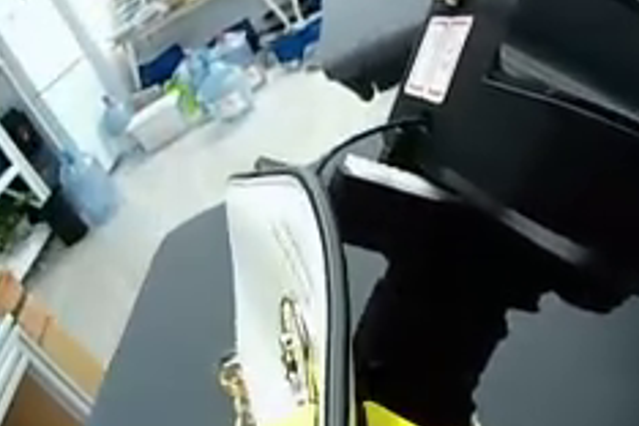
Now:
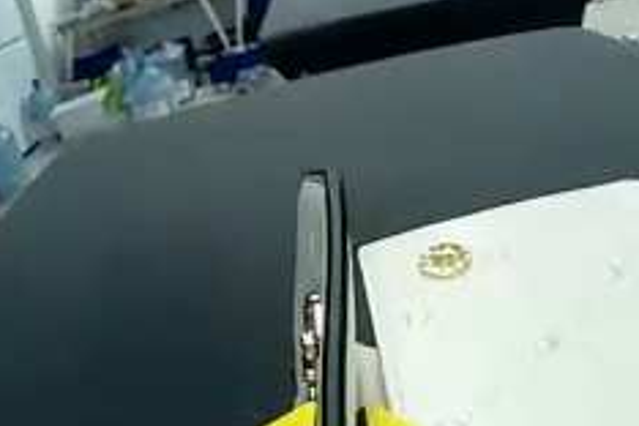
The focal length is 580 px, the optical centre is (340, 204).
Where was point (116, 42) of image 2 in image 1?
[176, 41]
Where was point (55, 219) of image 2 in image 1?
[179, 342]
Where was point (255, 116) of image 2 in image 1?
hidden
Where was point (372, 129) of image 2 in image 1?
hidden
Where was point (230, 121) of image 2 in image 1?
hidden
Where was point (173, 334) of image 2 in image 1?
out of view
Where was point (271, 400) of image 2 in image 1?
out of view
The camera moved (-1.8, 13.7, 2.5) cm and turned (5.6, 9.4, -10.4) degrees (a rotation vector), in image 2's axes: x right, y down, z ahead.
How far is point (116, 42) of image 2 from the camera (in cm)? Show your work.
Match in image 1: (176, 41)
Lens distortion: too large to triangulate
Estimated depth ≈ 446.5 cm
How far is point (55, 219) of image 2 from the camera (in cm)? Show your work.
Match in image 1: (179, 342)
Lens distortion: too large to triangulate
Estimated depth ≈ 47.9 cm
